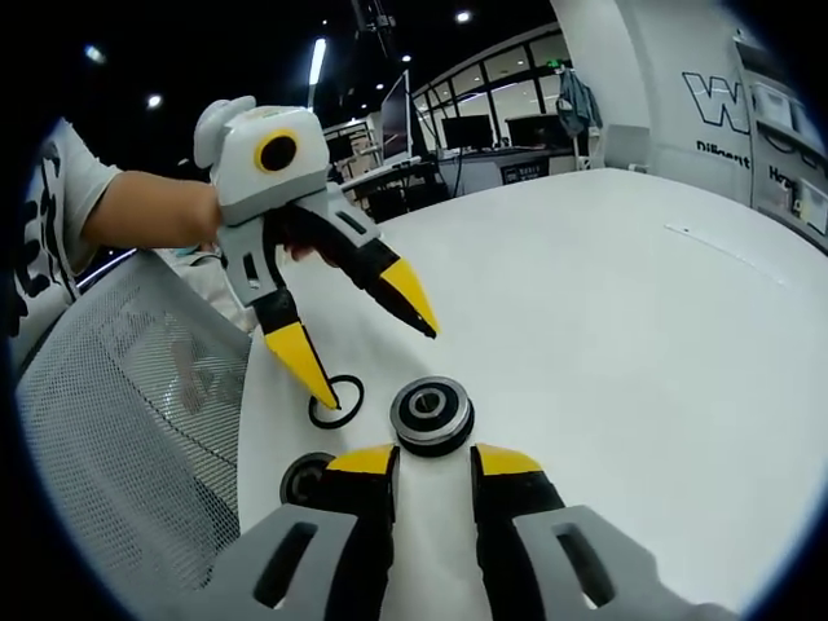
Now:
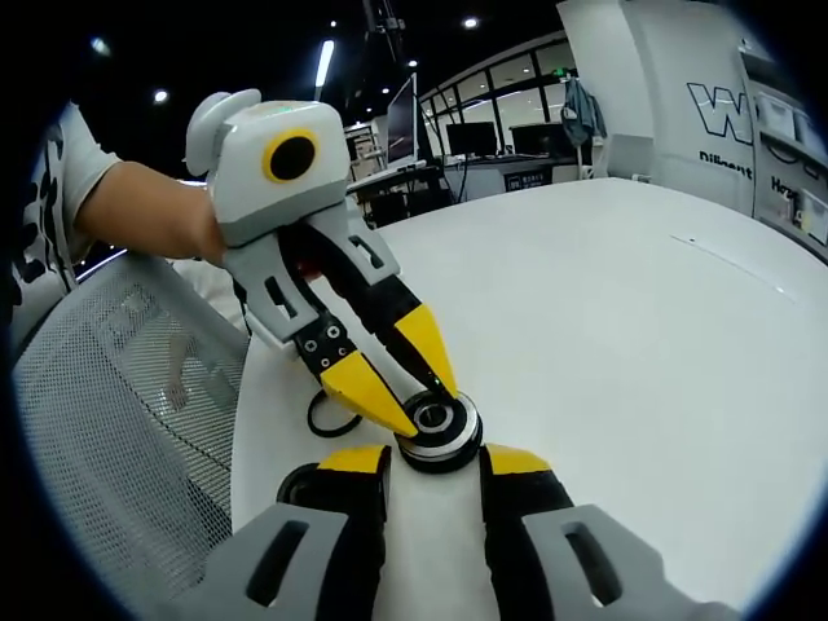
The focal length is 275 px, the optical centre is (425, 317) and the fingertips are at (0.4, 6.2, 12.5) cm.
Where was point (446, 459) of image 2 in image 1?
[438, 443]
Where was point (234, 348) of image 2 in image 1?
[237, 347]
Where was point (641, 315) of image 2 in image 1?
[633, 305]
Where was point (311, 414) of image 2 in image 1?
[312, 407]
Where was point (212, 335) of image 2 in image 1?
[215, 336]
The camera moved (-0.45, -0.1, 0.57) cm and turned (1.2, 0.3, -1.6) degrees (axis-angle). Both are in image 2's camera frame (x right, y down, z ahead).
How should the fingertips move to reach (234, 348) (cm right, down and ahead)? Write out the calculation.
Match in image 1: (237, 347)
Lens distortion: too large to triangulate
Estimated depth ≈ 25.7 cm
Right of the camera ≈ -21.8 cm
Down from the camera ≈ 3.5 cm
From the fingertips = (right, down, depth) − fingertips = (-21.8, 3.5, 25.7) − (0.4, 6.2, 12.5) = (-22.2, -2.7, 13.2) cm
If I closed now, would that point be between the fingertips? no
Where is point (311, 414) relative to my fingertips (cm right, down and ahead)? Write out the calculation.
Match in image 1: (312, 407)
Lens distortion: too large to triangulate
Estimated depth ≈ 16.5 cm
Right of the camera ≈ -7.7 cm
Down from the camera ≈ 6.5 cm
From the fingertips = (right, down, depth) − fingertips = (-7.7, 6.5, 16.5) − (0.4, 6.2, 12.5) = (-8.1, 0.3, 4.0) cm
If I closed now, would that point be between the fingertips? no
